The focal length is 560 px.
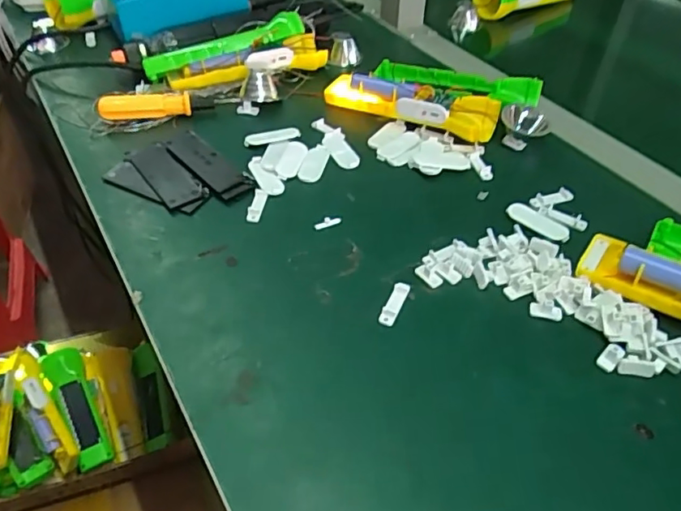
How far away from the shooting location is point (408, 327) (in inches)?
14.25

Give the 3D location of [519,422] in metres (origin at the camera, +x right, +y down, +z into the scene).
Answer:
(0.099, 0.092, 0.309)

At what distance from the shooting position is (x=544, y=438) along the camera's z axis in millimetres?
304

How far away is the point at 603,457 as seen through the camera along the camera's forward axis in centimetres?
29.9

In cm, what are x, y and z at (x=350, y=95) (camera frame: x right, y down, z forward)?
(1.0, -15.5, 54.1)

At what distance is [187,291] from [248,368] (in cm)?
7.7

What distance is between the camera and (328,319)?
0.363 m

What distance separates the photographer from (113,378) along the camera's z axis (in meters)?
0.793

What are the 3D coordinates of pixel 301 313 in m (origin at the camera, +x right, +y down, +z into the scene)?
(-0.025, 0.038, 0.366)

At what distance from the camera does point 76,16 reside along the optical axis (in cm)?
64.1

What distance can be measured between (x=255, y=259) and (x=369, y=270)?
0.082 meters

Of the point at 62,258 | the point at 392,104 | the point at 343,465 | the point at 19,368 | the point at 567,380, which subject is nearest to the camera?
the point at 343,465

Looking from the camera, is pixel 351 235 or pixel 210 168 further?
pixel 210 168

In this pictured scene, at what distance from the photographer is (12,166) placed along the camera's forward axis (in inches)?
60.06

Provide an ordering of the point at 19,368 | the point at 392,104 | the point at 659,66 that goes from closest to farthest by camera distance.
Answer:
1. the point at 392,104
2. the point at 19,368
3. the point at 659,66

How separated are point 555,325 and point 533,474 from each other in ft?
0.345

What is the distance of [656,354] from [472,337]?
109 millimetres

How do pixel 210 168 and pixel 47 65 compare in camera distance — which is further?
pixel 47 65

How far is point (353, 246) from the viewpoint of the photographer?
413mm

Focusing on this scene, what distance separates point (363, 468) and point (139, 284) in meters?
0.197

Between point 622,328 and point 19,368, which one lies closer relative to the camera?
point 622,328

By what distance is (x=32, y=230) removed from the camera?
1562 mm

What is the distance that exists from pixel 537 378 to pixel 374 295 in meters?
0.114
